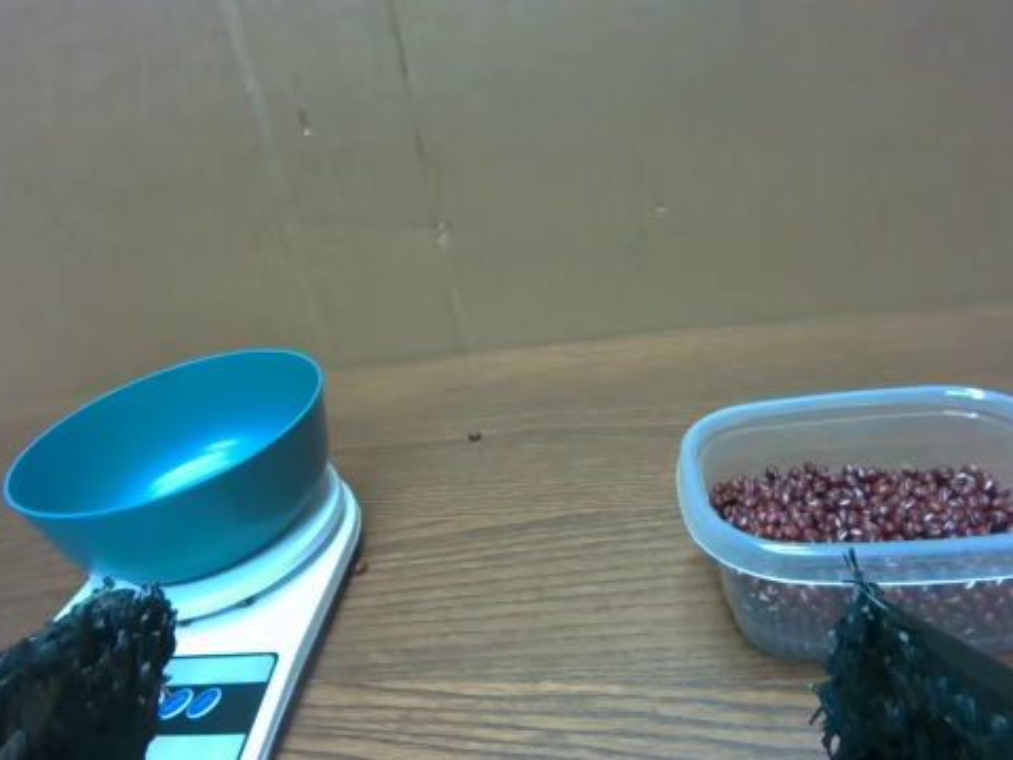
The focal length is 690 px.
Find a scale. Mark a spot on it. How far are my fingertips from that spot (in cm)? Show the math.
Where the fingertips would meet: at (506, 628), depth ≈ 9.5 cm
Scale: at (256, 611), depth ≈ 34.2 cm
Ahead = object depth - fingertip depth = 34.2 - 9.5 = 24.7 cm
Right of the fingertips ≈ -12.6 cm
Down from the fingertips ≈ 8.3 cm
Straight-line distance = √(ahead² + right² + down²) = √(24.7² + (-12.6)² + 8.3²) = 28.9 cm
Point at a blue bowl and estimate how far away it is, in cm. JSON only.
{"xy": [209, 497], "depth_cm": 31.5}
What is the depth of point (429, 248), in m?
0.615
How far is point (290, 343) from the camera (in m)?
0.678
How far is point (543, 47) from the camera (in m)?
0.531
